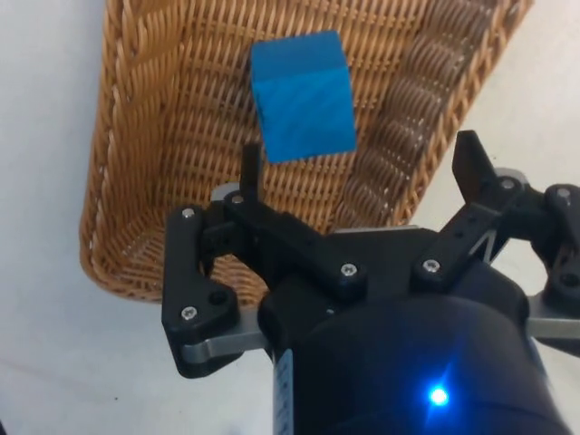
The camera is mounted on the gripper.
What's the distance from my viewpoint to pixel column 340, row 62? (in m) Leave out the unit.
0.273

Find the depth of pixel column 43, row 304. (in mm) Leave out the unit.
458

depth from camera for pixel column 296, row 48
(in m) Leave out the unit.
0.294

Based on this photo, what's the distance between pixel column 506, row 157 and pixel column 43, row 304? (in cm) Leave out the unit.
37.8

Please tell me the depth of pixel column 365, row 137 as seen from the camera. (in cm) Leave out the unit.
35.4

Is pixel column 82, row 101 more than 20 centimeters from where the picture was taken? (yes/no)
yes

